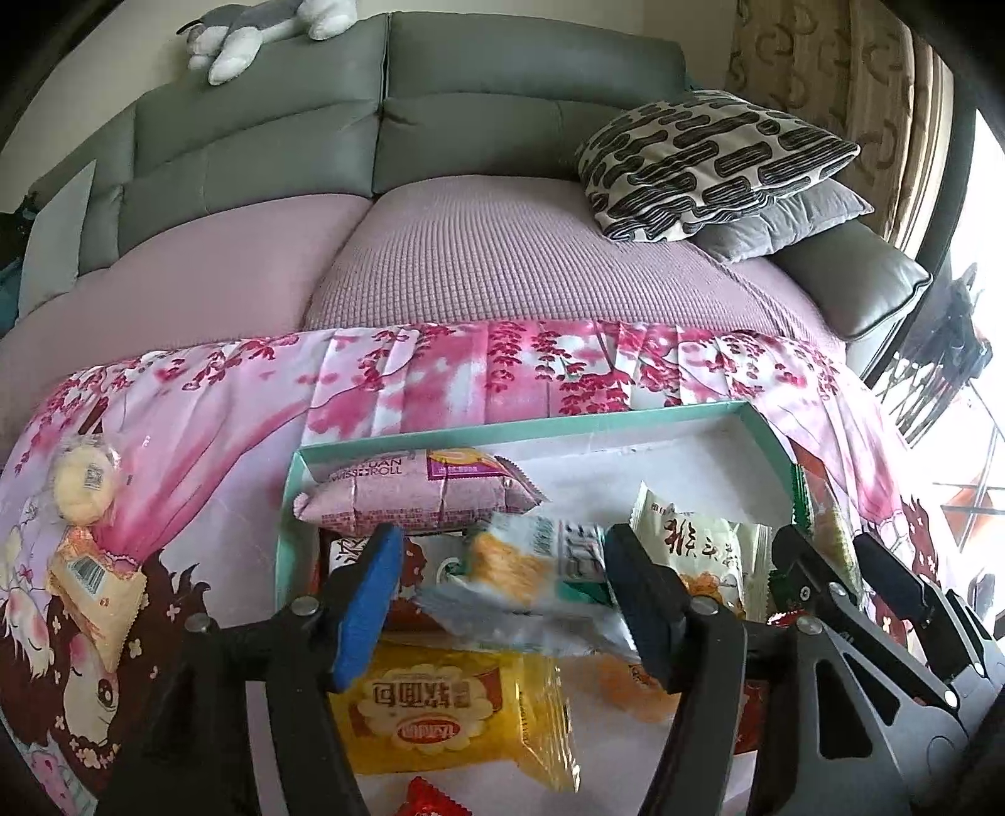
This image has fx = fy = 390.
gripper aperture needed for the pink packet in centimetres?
3.6cm
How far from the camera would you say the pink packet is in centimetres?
15.6cm
